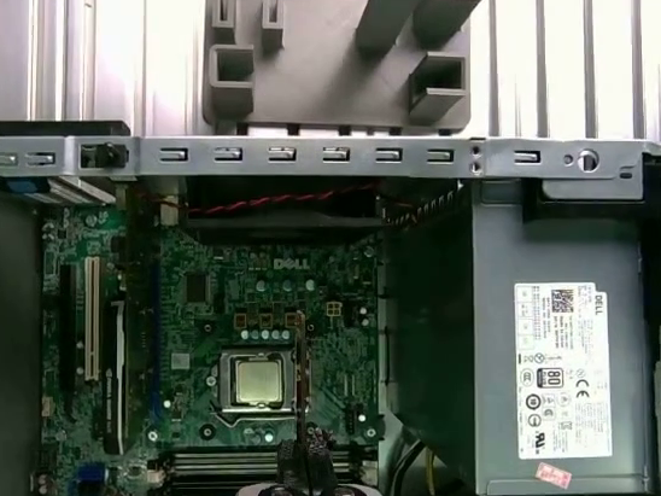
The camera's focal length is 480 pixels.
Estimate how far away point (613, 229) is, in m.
0.213
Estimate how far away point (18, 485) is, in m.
0.306
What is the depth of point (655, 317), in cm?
20.8
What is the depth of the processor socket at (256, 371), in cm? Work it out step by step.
Actual span ~ 4.8 cm
Opposite edges: (256, 346), (256, 413)
Span in pixels = 413 - 346 = 67 px
Distance = focal length * actual span / span in pixels = 480 * 4.8 / 67 = 34.4 cm
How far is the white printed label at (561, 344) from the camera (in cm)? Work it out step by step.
Actual span ~ 7.7 cm
Opposite edges: (559, 284), (565, 456)
Span in pixels = sqrt((565 - 559)**2 + (456 - 284)**2) = 172 px
Distance = focal length * actual span / span in pixels = 480 * 7.7 / 172 = 21.5 cm
